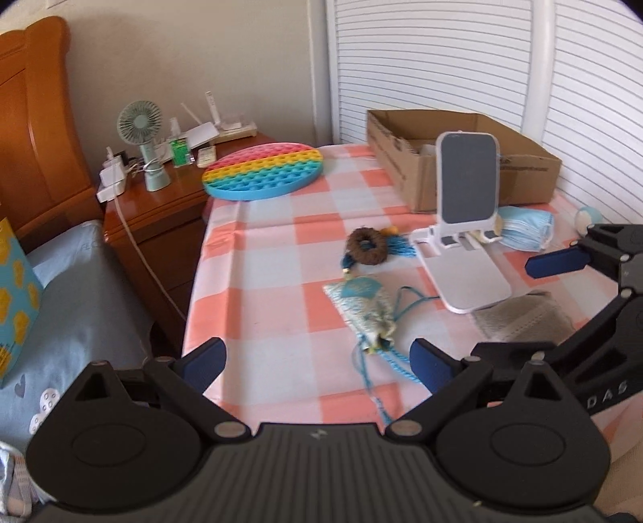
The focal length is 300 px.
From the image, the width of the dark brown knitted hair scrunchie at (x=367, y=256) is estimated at 4.0 centimeters.
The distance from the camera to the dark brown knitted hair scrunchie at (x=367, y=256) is 28.3 centimeters.
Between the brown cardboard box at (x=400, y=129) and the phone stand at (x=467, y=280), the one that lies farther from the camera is the brown cardboard box.
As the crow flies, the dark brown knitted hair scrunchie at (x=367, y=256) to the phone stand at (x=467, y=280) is 10.0 centimeters.
